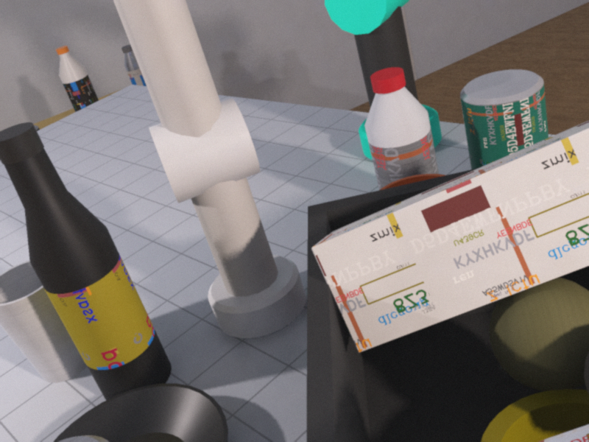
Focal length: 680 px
For the log: distance between the bottle seen at (82, 272) and the can seen at (503, 114), in inches? No need to be exact. Say it as you would aloud.
Answer: Fifteen inches.
Compute the depth of the bottle seen at (82, 272) in camera coordinates. Measure in inches. No need to be exact. Say it as you would aloud.
Answer: Nineteen inches.
how far away is the cup seen at (37, 325) from the camera in this shot
Measure in inches. No need to be exact. Say it as you would aloud.
Answer: Twenty-two inches.
Tell me how far into the scene the can seen at (503, 114) sits, measured from the camera. Measure in inches. No need to be exact. Say it as you would aloud.
Answer: Twenty-four inches.
What's the z-distance of point (242, 379) from the camera, in inches? No need to be exact. Say it as you would aloud.
Answer: Twenty-one inches.
In this picture, how far from the camera is point (396, 172), in inches? No need to be exact. Say it as you would aloud.
Answer: Twenty-five inches.
Checking: how far is point (37, 262) from my camera right now, in inches? No need to be exact. Say it as you would aloud.
Answer: Nineteen inches.
camera to point (294, 290) distance pls
Measure in inches. No need to be exact. Say it as you would aloud.
Answer: Twenty-three inches.
